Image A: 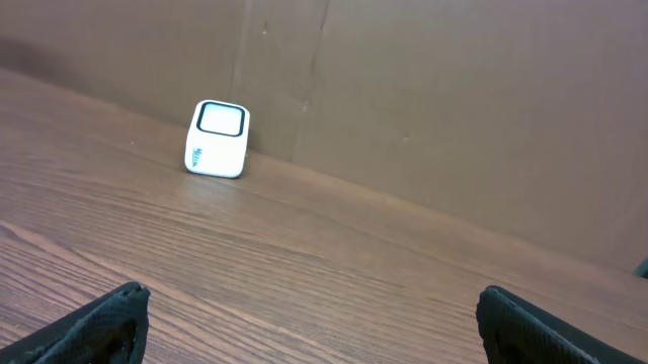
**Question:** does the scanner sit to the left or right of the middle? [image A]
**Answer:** left

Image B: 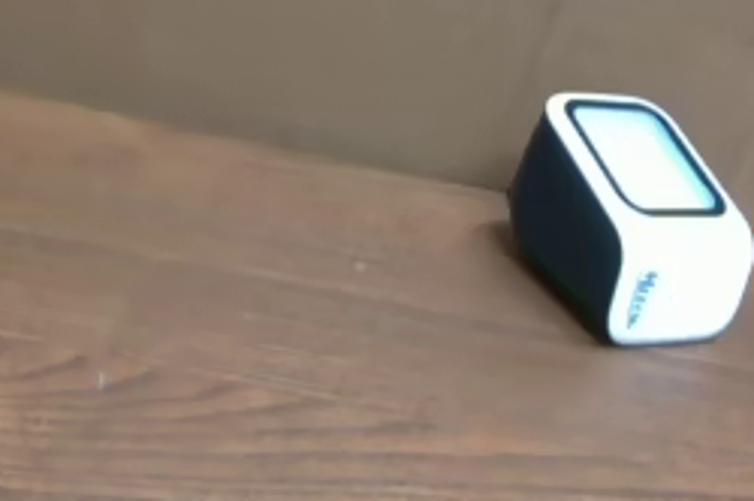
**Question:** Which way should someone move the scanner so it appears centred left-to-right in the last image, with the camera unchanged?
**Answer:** left

